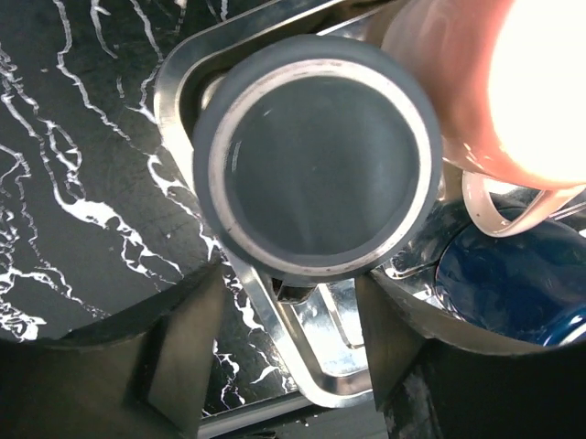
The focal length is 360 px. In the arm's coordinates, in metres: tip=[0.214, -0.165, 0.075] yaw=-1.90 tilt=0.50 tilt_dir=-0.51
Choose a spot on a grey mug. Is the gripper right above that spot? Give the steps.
Grey mug: at (317, 155)
Spot straight below the gripper: (289, 269)
Gap right in the picture ≈ 0.006 m
Gap up in the picture ≈ 0.052 m
Picture right, in the arm's axes = (cos(yaw), sin(yaw)) = (cos(-1.90), sin(-1.90)) = (-0.323, -0.946)
Picture up, in the arm's axes = (-sin(yaw), cos(yaw)) = (0.946, -0.323)
Move = gap right * picture right + gap up * picture up = 0.006 * (-0.323, -0.946) + 0.052 * (0.946, -0.323) = (0.047, -0.022) m
New position = tip + move = (0.214, -0.165) + (0.047, -0.022) = (0.261, -0.187) m
Length of the move = sqrt(0.047^2 + (-0.022)^2) = 0.052 m
Lined up (within 0.02 m)? 0.052 >= 0.02, so no
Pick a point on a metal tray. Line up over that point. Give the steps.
Metal tray: at (173, 82)
Spot straight below the gripper: (289, 269)
Gap right in the picture ≈ -0.052 m
Gap up in the picture ≈ 0.072 m
Picture right, in the arm's axes = (cos(yaw), sin(yaw)) = (cos(-1.90), sin(-1.90)) = (-0.323, -0.946)
Picture up, in the arm's axes = (-sin(yaw), cos(yaw)) = (0.946, -0.323)
Move = gap right * picture right + gap up * picture up = -0.052 * (-0.323, -0.946) + 0.072 * (0.946, -0.323) = (0.085, 0.026) m
New position = tip + move = (0.214, -0.165) + (0.085, 0.026) = (0.299, -0.139) m
Length of the move = sqrt(0.085^2 + 0.026^2) = 0.089 m
Lined up already (within 0.02 m)? 0.089 >= 0.02, so no
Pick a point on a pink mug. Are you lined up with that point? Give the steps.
Pink mug: at (486, 82)
Spot straight below the gripper: (289, 269)
Gap right in the picture ≈ 0.056 m
Gap up in the picture ≈ 0.074 m
Picture right, in the arm's axes = (cos(yaw), sin(yaw)) = (cos(-1.90), sin(-1.90)) = (-0.323, -0.946)
Picture up, in the arm's axes = (-sin(yaw), cos(yaw)) = (0.946, -0.323)
Move = gap right * picture right + gap up * picture up = 0.056 * (-0.323, -0.946) + 0.074 * (0.946, -0.323) = (0.052, -0.077) m
New position = tip + move = (0.214, -0.165) + (0.052, -0.077) = (0.266, -0.242) m
Length of the move = sqrt(0.052^2 + (-0.077)^2) = 0.093 m
Lined up (within 0.02 m)? 0.093 >= 0.02, so no
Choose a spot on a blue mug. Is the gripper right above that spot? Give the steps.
Blue mug: at (504, 273)
Spot straight below the gripper: (289, 269)
Gap right in the picture ≈ 0.114 m
Gap up in the picture ≈ -0.018 m
Picture right, in the arm's axes = (cos(yaw), sin(yaw)) = (cos(-1.90), sin(-1.90)) = (-0.323, -0.946)
Picture up, in the arm's axes = (-sin(yaw), cos(yaw)) = (0.946, -0.323)
Move = gap right * picture right + gap up * picture up = 0.114 * (-0.323, -0.946) + (-0.018) * (0.946, -0.323) = (-0.054, -0.102) m
New position = tip + move = (0.214, -0.165) + (-0.054, -0.102) = (0.160, -0.267) m
Length of the move = sqrt((-0.054)^2 + (-0.102)^2) = 0.115 m
Lined up (within 0.02 m)? 0.115 >= 0.02, so no
